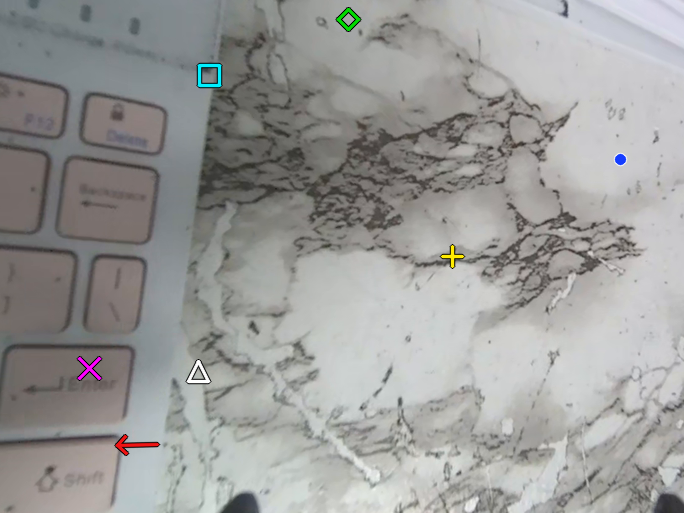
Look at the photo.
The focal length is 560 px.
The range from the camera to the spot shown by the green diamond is 13.2 centimetres.
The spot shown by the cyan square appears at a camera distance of 11.9 centimetres.
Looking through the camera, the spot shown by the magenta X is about 12.3 centimetres away.
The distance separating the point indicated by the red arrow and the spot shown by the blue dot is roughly 15.9 centimetres.
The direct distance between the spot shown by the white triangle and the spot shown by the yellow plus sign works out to 6.8 centimetres.
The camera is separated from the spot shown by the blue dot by 17.3 centimetres.
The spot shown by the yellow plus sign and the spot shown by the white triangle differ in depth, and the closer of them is the spot shown by the white triangle.
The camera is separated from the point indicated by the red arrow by 12.7 centimetres.
